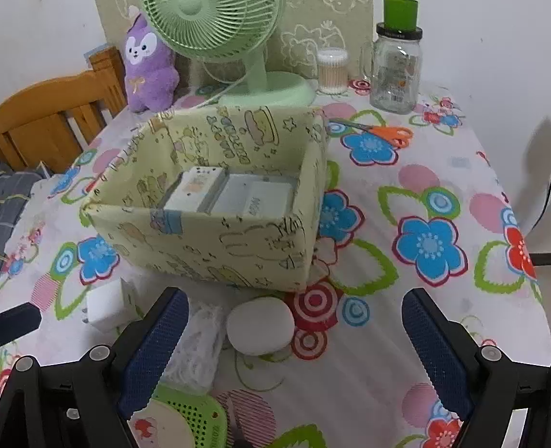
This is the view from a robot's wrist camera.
Straight-line distance, the white charger cube at [104, 305] to the white round puck at [261, 327]? Round it.
Going straight from the white charger cube at [104, 305] to the white round puck at [261, 327] covers 16 centimetres.
How far is the yellow cartoon-print fabric box at [220, 247] from the cotton-swab jar at [333, 71]? Round it.
The Euclidean distance from the yellow cartoon-print fabric box at [220, 247] to the cotton-swab jar at [333, 71] measures 40 centimetres.
What's the distance to the green desk fan at [220, 11] from the camera position? Round it.
The photo places the green desk fan at [220, 11] at a depth of 29 centimetres.
What's the camera depth reading for the white charger cube at [104, 305]? Round it.
The white charger cube at [104, 305] appears at a camera distance of 25 centimetres.
